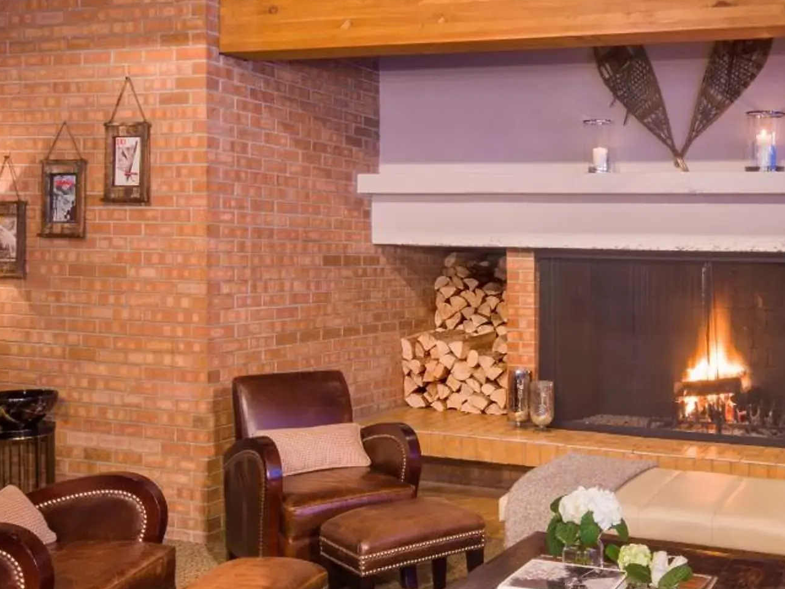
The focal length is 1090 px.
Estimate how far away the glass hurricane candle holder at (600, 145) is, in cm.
547.3
